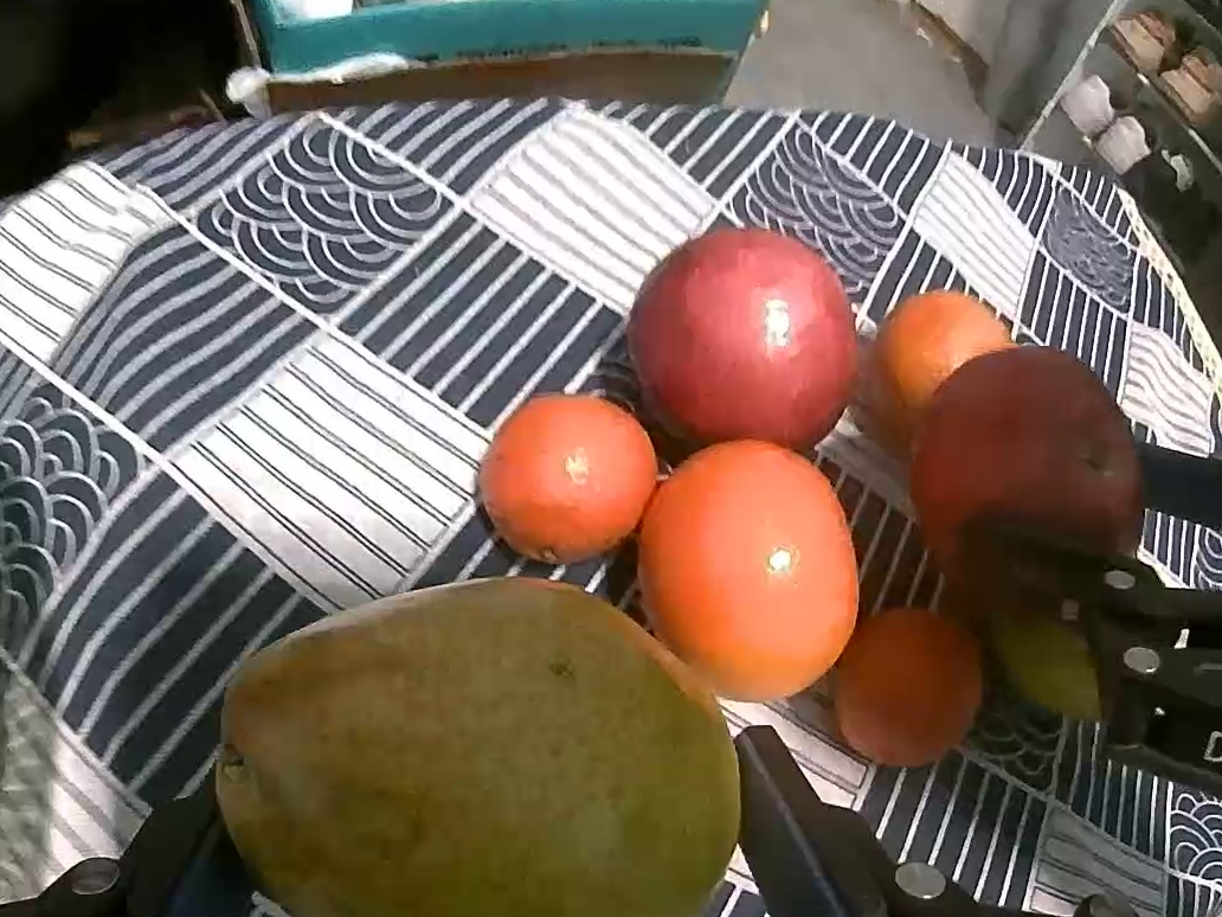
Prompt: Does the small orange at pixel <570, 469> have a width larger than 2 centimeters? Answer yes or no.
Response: yes

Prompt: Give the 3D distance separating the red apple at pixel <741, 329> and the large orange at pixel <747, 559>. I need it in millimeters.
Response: The Euclidean distance from the red apple at pixel <741, 329> to the large orange at pixel <747, 559> measures 63 millimeters.

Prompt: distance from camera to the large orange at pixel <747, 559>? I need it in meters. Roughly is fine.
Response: The large orange at pixel <747, 559> appears at a camera distance of 0.16 meters.

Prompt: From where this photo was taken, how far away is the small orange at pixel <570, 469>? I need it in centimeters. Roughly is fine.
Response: The estimated depth of the small orange at pixel <570, 469> from the camera is 18 centimeters.

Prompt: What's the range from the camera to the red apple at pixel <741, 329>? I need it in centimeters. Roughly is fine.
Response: Relative to the camera, the red apple at pixel <741, 329> sits at a depth of 18 centimeters.

